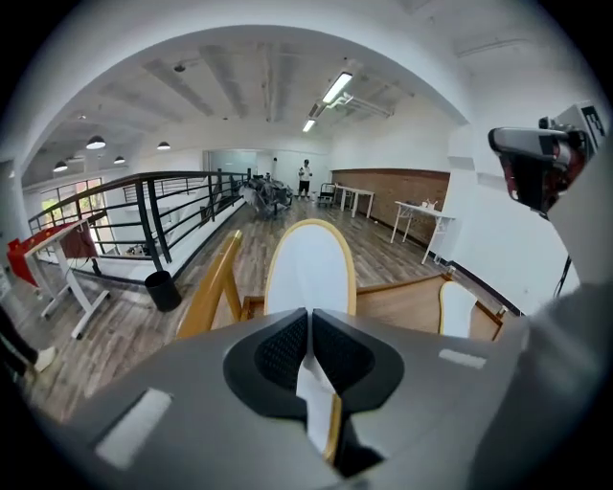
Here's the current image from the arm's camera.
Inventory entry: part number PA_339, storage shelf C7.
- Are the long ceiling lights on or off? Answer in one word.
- On
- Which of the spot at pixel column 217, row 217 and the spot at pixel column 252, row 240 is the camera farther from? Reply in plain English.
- the spot at pixel column 217, row 217
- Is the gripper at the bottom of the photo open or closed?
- The gripper looks nearly closed, with only a narrow gap between its fingers.
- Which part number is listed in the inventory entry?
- The part number listed is PA_339.
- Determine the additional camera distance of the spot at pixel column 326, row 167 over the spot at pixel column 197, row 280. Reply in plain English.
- I'd say 462 centimetres.
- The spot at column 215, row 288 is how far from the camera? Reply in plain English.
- Roughly 14 centimetres.
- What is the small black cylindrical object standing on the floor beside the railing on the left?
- A trash bin
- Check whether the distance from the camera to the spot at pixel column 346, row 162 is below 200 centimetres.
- No.
